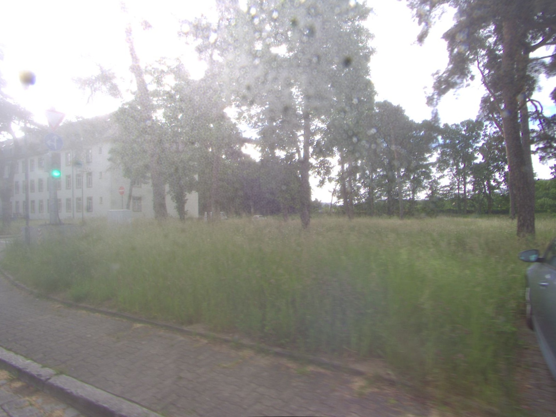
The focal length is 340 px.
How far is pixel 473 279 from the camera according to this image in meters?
4.90

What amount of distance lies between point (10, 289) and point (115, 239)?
263 cm

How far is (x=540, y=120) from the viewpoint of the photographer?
28.9 feet

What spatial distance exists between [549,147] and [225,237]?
28.5 ft

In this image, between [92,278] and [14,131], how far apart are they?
27.8m

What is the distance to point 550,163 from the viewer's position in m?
9.25

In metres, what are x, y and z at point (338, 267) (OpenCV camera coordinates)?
(0.83, 0.77, 4.59)

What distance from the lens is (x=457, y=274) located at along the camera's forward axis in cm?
405

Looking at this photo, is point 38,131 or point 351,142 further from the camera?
point 38,131

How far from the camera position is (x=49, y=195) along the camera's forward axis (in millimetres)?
58388

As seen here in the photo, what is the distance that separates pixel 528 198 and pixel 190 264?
10.3m

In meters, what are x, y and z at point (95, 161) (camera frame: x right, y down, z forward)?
(-26.77, -6.66, 51.04)

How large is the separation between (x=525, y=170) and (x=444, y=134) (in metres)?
4.66

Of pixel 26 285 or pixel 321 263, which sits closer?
pixel 321 263

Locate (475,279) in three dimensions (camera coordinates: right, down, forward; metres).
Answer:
(2.89, 0.99, 4.88)

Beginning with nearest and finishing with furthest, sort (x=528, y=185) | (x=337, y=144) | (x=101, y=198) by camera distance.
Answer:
1. (x=528, y=185)
2. (x=337, y=144)
3. (x=101, y=198)

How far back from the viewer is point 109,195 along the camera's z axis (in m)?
49.2

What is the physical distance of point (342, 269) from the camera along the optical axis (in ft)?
16.4

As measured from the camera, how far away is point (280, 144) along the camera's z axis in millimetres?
19939

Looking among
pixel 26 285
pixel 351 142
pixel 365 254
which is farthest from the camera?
pixel 351 142

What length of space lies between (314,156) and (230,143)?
521 centimetres

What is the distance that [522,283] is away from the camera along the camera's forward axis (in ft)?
16.2

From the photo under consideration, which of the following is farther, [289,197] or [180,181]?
[180,181]
